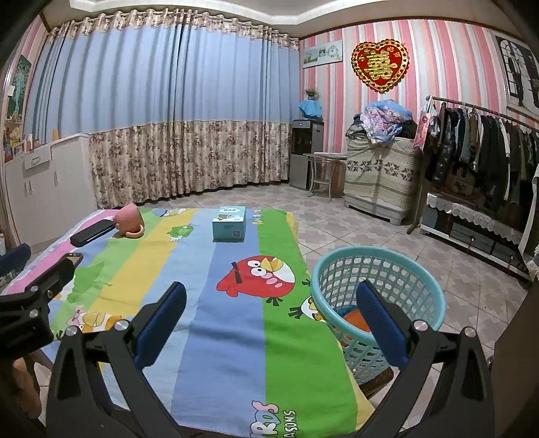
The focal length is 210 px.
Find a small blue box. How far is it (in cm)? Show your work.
Pixel: (229, 224)
Opposite edges: (212, 224), (246, 224)
Span in the image = 246 - 212 = 34 px
Physical span: about 7.5 cm
Distance = focal length * physical span / span in the image = 210 * 7.5 / 34 = 46.3 cm
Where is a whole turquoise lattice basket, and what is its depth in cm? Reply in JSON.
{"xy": [405, 283], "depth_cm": 35.5}
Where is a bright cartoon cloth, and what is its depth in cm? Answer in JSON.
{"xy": [251, 361], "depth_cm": 18.9}
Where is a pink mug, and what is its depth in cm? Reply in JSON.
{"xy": [128, 219], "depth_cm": 44.1}
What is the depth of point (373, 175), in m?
1.892
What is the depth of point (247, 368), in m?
0.180
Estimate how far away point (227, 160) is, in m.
2.690
